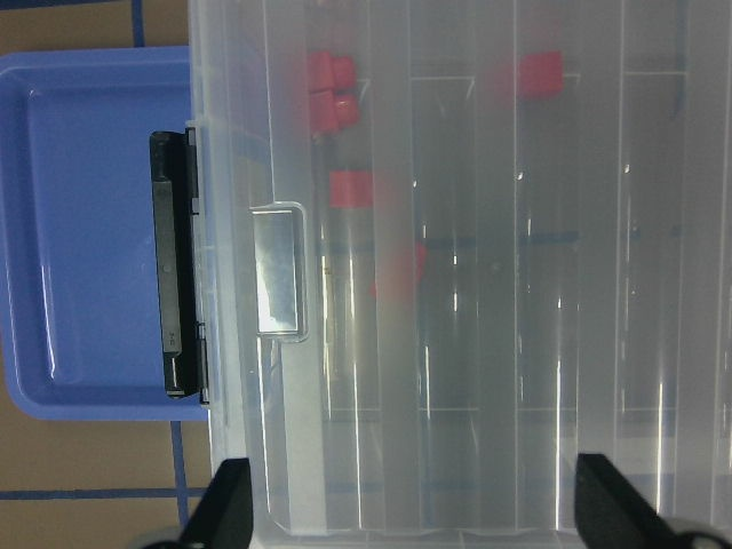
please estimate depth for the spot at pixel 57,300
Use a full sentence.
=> The spot at pixel 57,300 is at a depth of 51 centimetres.
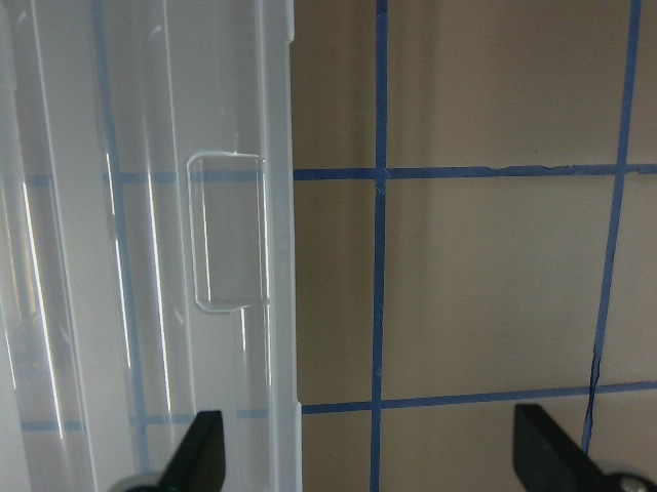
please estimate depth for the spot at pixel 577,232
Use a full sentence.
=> The spot at pixel 577,232 is at a depth of 48 centimetres.
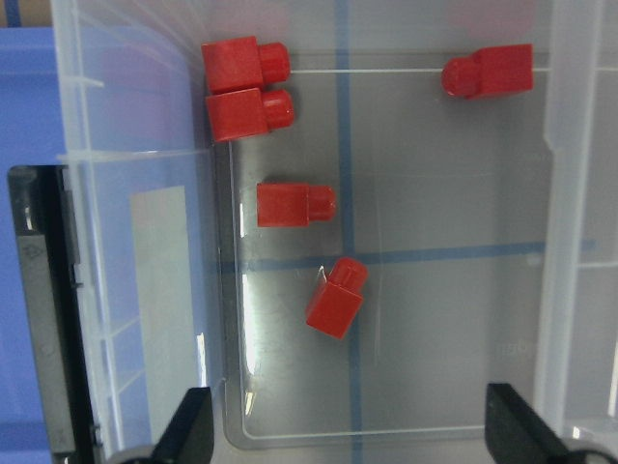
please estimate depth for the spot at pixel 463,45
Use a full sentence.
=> The spot at pixel 463,45 is at a depth of 34 centimetres.
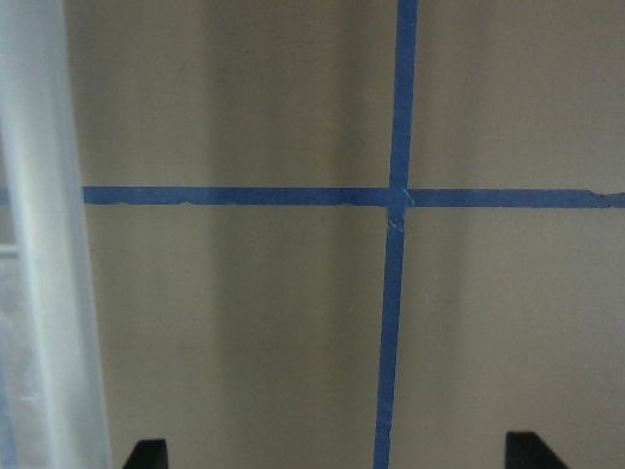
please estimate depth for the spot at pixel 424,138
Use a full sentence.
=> The spot at pixel 424,138 is at a depth of 30 centimetres.
